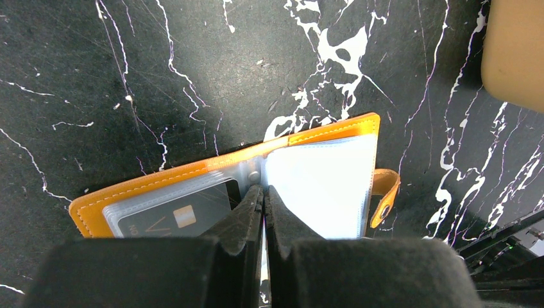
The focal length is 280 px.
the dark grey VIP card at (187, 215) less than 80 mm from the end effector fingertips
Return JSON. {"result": true}
